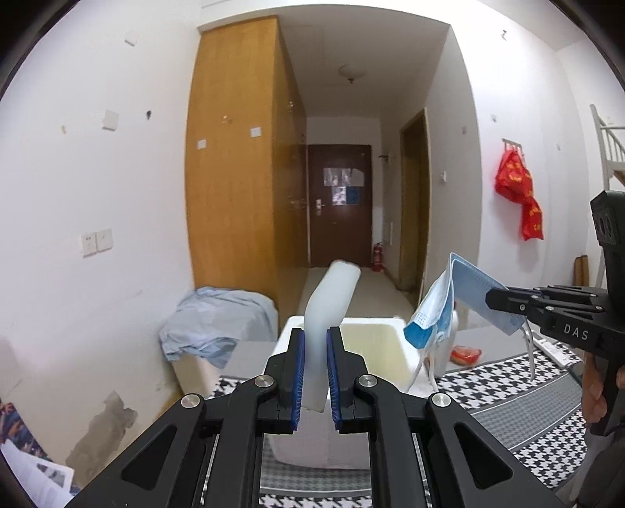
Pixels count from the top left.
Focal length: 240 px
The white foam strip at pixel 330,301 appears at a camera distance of 5.3 inches.
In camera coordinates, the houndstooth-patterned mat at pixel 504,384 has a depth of 13.6 inches.
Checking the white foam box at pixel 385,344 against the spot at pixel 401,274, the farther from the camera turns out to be the spot at pixel 401,274.
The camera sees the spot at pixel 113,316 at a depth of 29.5 inches.
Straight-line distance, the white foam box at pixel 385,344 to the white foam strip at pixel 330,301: 9.8 inches.
